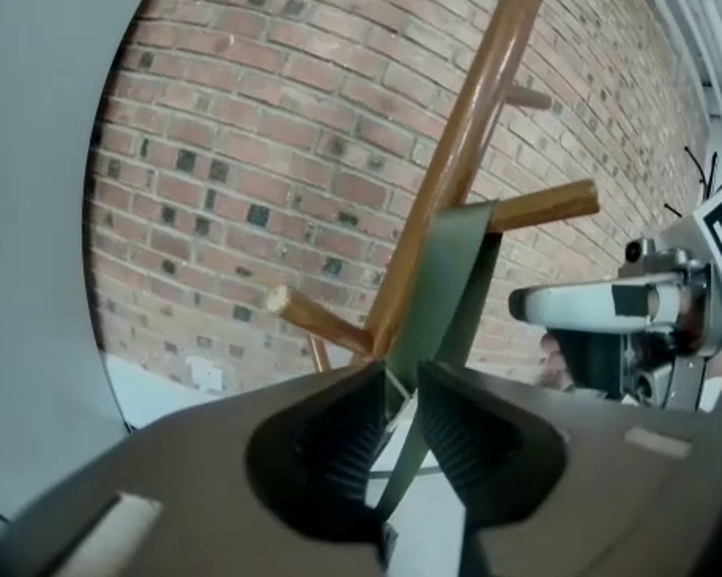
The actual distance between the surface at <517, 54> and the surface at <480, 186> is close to 40 centimetres.
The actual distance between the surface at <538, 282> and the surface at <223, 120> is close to 90 centimetres.
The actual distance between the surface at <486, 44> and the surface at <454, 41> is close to 40 centimetres.
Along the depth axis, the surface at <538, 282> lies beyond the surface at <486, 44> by 51 centimetres.
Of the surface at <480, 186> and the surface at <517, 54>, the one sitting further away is the surface at <480, 186>.
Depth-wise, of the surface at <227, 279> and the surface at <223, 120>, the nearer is the surface at <223, 120>.
